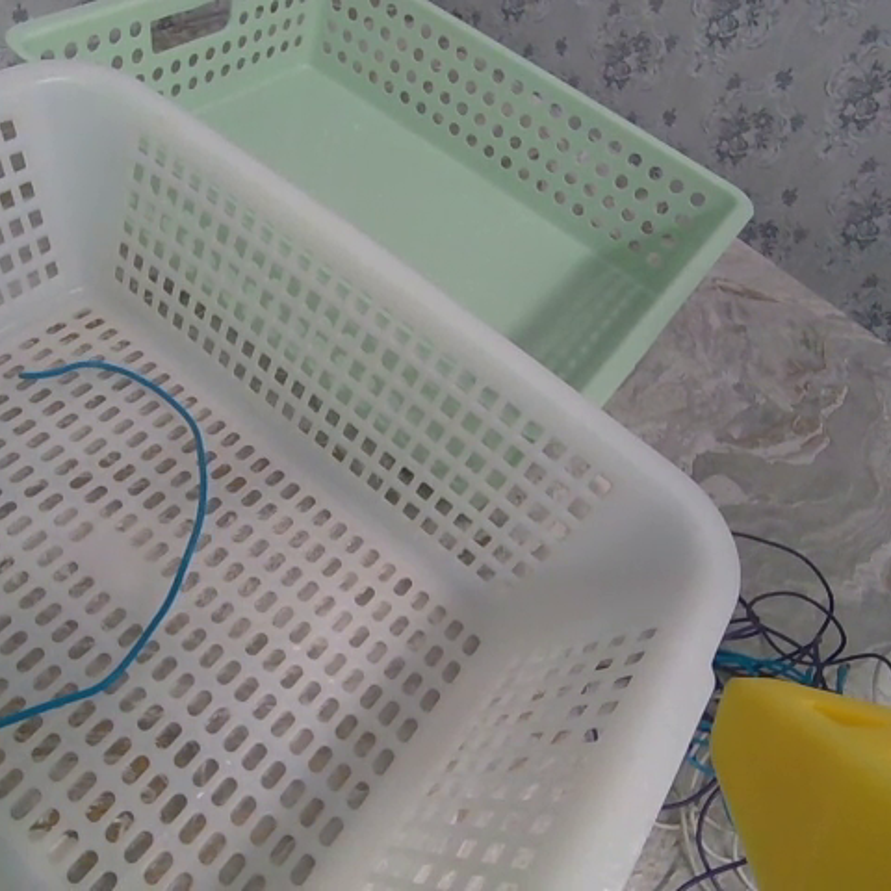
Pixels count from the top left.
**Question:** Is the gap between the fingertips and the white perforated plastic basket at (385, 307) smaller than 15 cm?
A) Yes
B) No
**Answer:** B

